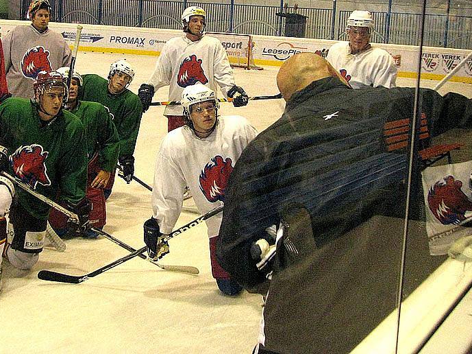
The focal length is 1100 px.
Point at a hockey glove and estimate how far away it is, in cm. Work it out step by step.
Pixel: (264, 250)
Edges: (259, 272), (270, 226)
Size in pixels = √((270 − 259)² + (272 − 226)²) = 47 px
Physical size ≈ 19.6 cm
Distance = focal length × physical size / size in pixels = 1100 × 19.6 / 47 = 458.7 cm
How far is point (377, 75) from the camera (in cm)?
476.6
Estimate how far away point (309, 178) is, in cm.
437.9
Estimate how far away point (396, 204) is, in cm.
470.1
